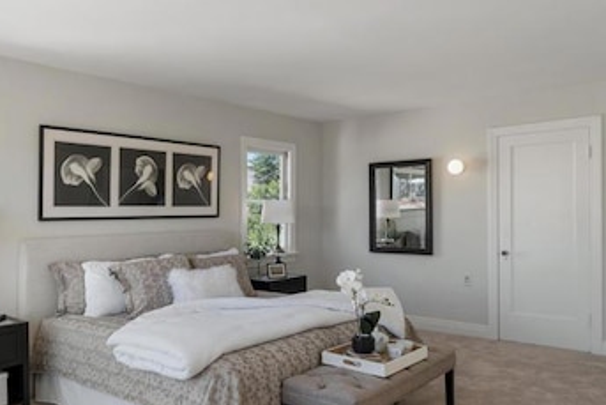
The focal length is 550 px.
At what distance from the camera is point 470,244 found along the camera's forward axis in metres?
5.88

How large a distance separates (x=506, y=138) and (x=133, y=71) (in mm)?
3613

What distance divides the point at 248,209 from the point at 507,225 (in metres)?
2.59

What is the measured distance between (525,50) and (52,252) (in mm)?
3690

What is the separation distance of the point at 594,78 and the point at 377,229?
99.4 inches

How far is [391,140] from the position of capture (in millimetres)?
6411

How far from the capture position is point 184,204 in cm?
505

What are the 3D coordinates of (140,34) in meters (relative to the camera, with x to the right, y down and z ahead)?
(-1.04, -1.06, 3.43)

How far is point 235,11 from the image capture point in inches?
124

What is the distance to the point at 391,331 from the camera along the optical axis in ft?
11.9

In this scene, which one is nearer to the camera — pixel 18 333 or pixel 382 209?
pixel 18 333

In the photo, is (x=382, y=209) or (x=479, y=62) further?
(x=382, y=209)

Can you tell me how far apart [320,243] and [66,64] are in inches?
150

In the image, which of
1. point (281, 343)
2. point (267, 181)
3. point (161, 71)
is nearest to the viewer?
point (281, 343)

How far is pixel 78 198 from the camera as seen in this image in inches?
165

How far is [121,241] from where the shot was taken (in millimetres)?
4426

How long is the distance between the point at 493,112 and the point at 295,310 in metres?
3.32

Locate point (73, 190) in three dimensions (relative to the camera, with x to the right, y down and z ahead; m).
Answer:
(-1.81, -0.10, 4.14)

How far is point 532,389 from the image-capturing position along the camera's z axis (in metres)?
4.08

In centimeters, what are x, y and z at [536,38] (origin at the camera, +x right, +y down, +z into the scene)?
(149, -106, 384)

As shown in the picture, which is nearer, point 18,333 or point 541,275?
point 18,333

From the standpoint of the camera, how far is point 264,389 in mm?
2670

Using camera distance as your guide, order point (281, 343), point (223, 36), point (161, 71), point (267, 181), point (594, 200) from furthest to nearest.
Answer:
point (267, 181), point (594, 200), point (161, 71), point (223, 36), point (281, 343)
